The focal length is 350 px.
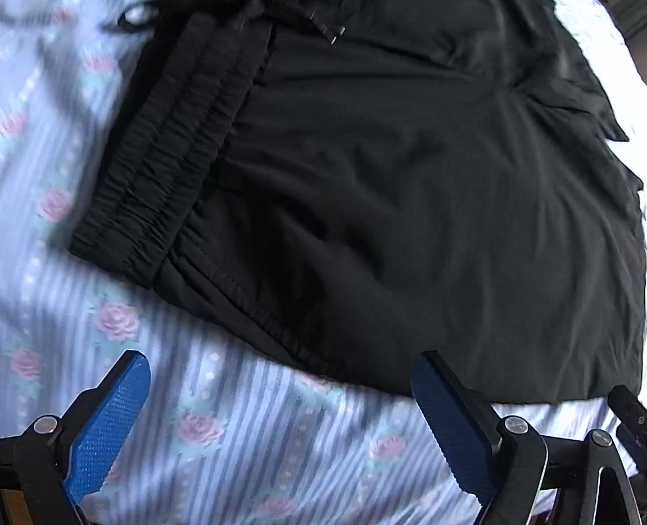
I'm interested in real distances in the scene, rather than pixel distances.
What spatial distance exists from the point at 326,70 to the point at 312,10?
4.9cm

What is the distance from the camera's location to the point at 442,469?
0.556 feet

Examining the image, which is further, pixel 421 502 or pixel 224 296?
pixel 421 502

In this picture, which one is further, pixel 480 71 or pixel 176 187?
pixel 480 71

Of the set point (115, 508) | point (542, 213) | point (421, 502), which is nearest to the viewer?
point (115, 508)

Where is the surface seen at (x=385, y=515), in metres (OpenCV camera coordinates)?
(0.042, 0.148, 0.160)

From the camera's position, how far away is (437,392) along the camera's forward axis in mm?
96

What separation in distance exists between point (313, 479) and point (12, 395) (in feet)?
0.54

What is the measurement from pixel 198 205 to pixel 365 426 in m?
0.13

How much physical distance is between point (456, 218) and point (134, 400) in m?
0.17

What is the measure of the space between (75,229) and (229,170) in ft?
0.25

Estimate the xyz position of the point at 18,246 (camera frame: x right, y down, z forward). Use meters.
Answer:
(-0.153, -0.008, 0.124)

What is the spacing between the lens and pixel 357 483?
15.6 centimetres

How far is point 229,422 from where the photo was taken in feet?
0.46

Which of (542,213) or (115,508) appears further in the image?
(542,213)

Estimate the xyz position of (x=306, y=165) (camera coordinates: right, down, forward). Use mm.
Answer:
(-7, -43, 148)

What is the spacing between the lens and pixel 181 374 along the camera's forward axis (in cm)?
13.6

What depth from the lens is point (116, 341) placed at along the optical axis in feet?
0.43

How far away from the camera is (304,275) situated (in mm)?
143

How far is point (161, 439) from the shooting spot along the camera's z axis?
13.0 centimetres

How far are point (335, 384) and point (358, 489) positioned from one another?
0.07 meters

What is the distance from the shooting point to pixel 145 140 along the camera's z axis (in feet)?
0.44

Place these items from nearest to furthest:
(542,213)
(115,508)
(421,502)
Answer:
(115,508), (421,502), (542,213)
